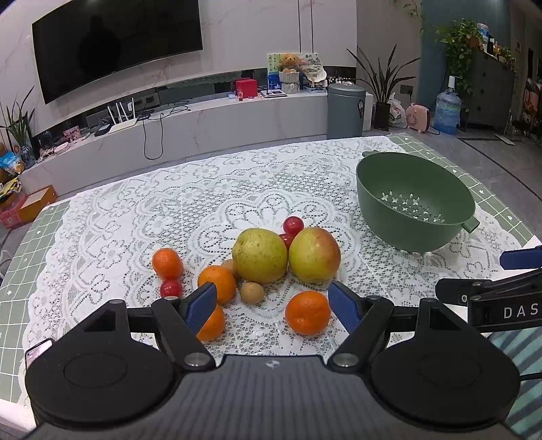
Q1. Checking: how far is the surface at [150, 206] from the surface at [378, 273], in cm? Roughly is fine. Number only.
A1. 42

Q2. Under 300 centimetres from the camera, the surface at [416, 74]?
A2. yes

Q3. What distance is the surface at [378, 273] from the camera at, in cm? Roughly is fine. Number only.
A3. 31

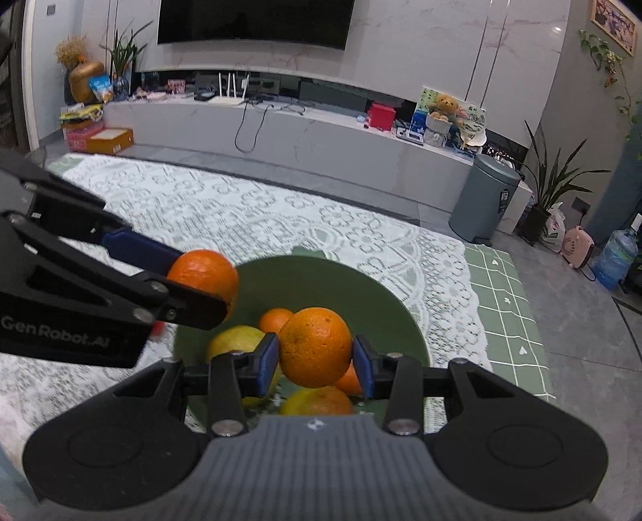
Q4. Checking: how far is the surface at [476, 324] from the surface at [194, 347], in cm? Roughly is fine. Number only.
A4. 35

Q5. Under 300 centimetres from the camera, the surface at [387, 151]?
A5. yes

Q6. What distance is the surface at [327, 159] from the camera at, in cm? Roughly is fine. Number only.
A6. 151

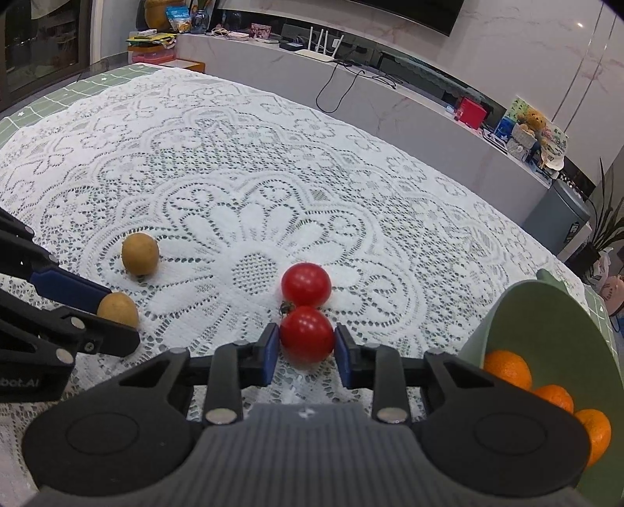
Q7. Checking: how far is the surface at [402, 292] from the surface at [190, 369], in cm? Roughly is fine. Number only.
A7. 18

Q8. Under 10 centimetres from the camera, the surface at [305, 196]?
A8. no

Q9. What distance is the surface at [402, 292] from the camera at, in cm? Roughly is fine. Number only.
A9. 22

